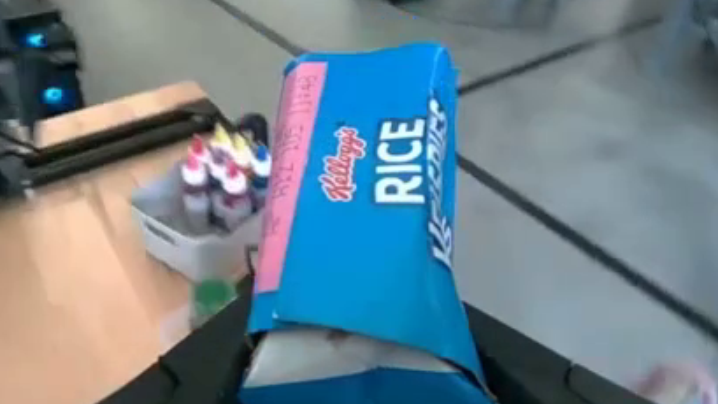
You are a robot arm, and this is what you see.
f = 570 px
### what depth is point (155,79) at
about 281.8 cm

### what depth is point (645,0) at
about 394.1 cm

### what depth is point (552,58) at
about 322.4 cm

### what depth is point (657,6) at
about 386.4 cm

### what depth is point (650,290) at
about 189.5 cm

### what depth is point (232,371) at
about 7.2 cm

